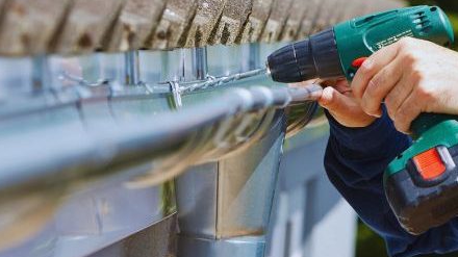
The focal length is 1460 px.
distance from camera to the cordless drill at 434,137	142 centimeters
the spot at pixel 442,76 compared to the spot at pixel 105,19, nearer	the spot at pixel 105,19
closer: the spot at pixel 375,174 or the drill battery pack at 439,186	the drill battery pack at 439,186
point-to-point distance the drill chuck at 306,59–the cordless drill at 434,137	18 centimeters
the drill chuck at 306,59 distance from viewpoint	153 centimeters
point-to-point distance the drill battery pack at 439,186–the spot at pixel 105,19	43 centimeters
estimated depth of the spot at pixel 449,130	142 centimeters
